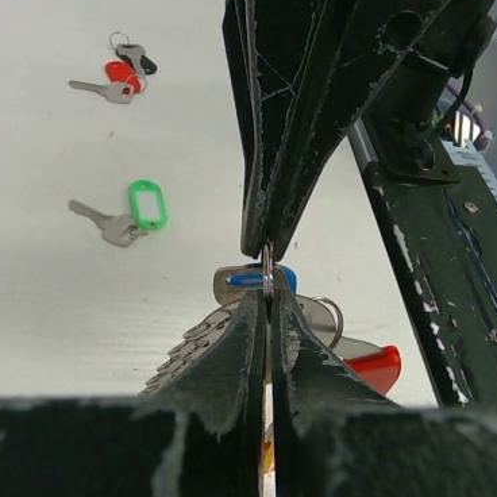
If the camera pans steadily, which direction, right or left, makes the green-tagged key at pixel (147, 197) drop out of view soonest? Right.
Splitting the photo down the middle, which half would be wrong to throw away if the green-tagged key at pixel (147, 197) is needed, right or left? Left.
